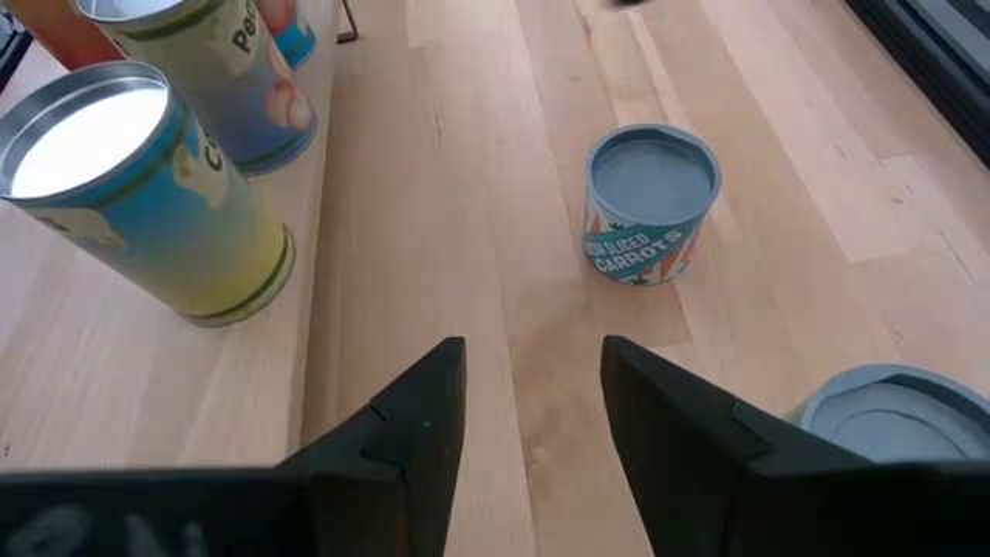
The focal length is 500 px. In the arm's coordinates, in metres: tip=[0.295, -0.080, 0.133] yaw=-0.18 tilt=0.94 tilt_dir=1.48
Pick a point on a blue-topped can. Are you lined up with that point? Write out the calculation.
Blue-topped can: at (655, 175)
Going straight down, the gripper lands at: (557, 488)
Offset right in the picture: about 0.059 m
Offset up in the picture: about 0.139 m
Picture right, in the arm's axes = (cos(yaw), sin(yaw)) = (cos(-0.18), sin(-0.18)) = (0.984, -0.179)
Picture up, in the arm's axes = (-sin(yaw), cos(yaw)) = (0.179, 0.984)
Move = offset right * picture right + offset up * picture up = 0.059 * (0.984, -0.179) + 0.139 * (0.179, 0.984) = (0.083, 0.126) m
Goal = tip + move = (0.295, -0.080) + (0.083, 0.126) = (0.378, 0.046) m
Length of the move = sqrt(0.083^2 + 0.126^2) = 0.151 m
Lined up (within 0.02 m)? 0.151 >= 0.02, so no
